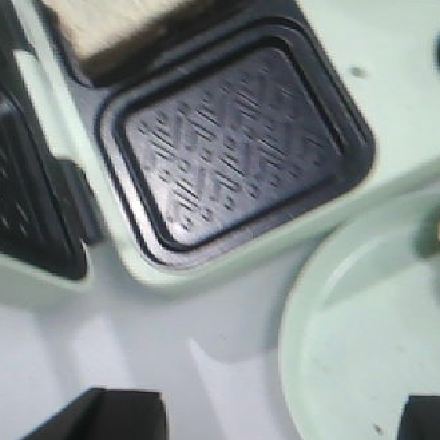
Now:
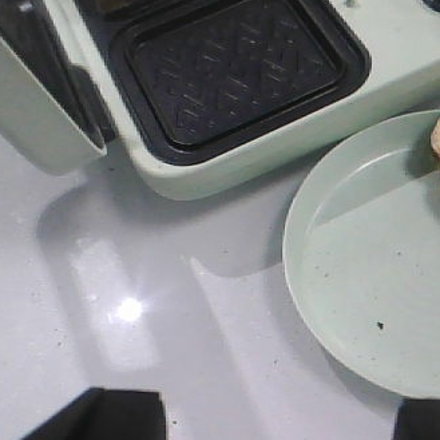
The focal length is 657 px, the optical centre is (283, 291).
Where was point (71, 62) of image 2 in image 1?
[54, 154]
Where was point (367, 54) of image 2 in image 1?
[374, 138]
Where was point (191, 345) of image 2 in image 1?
[188, 438]
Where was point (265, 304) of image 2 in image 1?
[262, 396]
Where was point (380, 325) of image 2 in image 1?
[377, 429]
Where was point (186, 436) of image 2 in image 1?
out of view
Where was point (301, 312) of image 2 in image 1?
[296, 423]
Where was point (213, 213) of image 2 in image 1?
[211, 289]
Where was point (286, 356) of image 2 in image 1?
out of view
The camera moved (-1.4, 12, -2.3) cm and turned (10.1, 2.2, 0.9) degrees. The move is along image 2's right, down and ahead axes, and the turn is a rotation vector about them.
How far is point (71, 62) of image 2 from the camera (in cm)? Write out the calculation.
In image 1: (54, 154)
Lens distortion: small
Without the rotation = (54, 154) rotated by (-10.1, -2.2, -0.9) degrees = (29, 274)
Disparity in y = 274 - 62 = 212 px
Pixels from centre = 274 - 291 = -17 px
Depth = (focal length * move down - pixels from centre * move ahead) / disparity = (657 * 12 - (-17) * (-2.3)) / 212 = (7884 - 39.1) / 212 = 7844.9 / 212 = 37.0 cm
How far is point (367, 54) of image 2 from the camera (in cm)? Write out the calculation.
In image 1: (374, 138)
Lens distortion: small
Without the rotation = (374, 138) rotated by (-10.1, -2.2, -0.9) degrees = (345, 256)
Disparity in y = 256 - 54 = 202 px
Pixels from centre = 256 - 291 = -35 px
Depth = (focal length * move down - pixels from centre * move ahead) / disparity = (657 * 12 - (-35) * (-2.3)) / 202 = (7884 - 80.5) / 202 = 7803.5 / 202 = 38.6 cm
